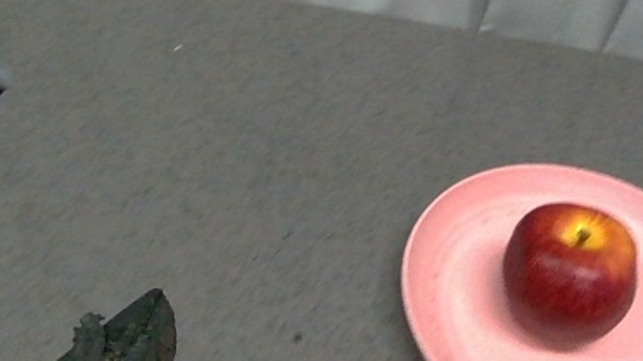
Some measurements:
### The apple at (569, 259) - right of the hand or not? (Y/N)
Y

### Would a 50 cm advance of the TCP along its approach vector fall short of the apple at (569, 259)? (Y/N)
N

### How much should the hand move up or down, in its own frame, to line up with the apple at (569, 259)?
down by 15.3 cm

